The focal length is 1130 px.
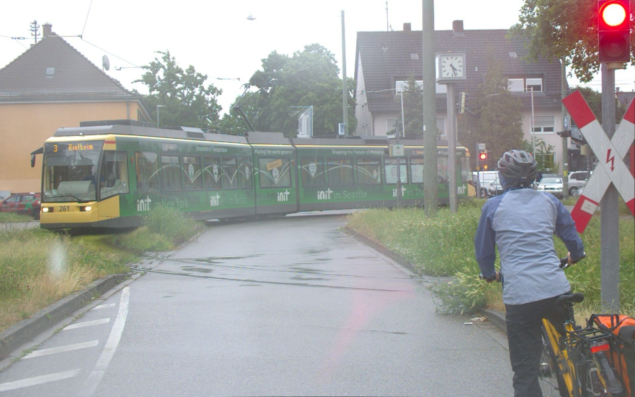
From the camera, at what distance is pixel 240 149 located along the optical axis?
4156 centimetres

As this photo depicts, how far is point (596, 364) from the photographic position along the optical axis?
5492mm

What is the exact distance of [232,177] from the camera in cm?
4077

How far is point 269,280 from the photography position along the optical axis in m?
16.9

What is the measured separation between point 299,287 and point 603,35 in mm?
24606

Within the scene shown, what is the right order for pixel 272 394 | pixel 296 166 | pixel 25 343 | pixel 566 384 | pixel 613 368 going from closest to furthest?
1. pixel 613 368
2. pixel 566 384
3. pixel 272 394
4. pixel 25 343
5. pixel 296 166

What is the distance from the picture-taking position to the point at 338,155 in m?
47.9

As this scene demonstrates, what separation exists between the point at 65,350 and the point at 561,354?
4.64 meters

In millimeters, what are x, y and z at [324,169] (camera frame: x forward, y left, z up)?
(47396, -376, 1025)

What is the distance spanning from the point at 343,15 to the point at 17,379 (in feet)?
202

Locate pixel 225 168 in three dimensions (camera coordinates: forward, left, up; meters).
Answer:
(40.02, 3.18, 0.89)

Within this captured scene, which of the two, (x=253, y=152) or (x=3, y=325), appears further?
(x=253, y=152)

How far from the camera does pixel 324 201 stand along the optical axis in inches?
1861

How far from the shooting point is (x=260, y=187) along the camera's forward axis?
4341cm

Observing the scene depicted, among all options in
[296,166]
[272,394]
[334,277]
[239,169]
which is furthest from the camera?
[296,166]

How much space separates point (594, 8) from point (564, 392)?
29060mm

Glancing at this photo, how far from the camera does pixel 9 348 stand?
951 cm

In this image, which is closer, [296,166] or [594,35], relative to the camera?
[594,35]

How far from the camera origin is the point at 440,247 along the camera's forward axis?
18288 mm

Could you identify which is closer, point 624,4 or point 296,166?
point 624,4

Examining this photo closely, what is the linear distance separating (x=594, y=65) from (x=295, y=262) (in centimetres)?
1996

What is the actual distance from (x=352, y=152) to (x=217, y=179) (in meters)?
10.7

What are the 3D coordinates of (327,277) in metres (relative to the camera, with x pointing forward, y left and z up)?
(17.31, -0.18, -1.25)
